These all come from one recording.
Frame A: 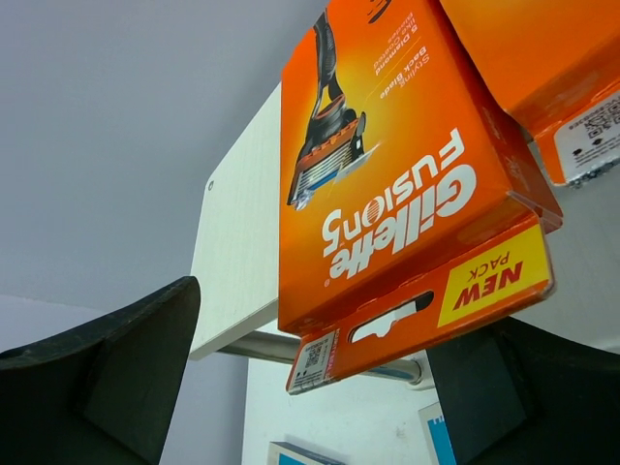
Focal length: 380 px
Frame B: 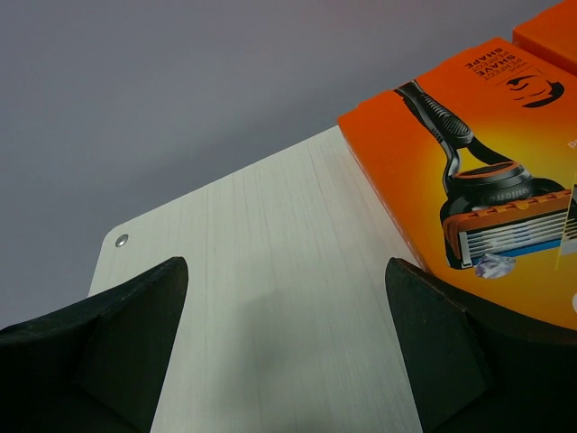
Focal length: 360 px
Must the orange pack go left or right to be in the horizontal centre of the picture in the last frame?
left
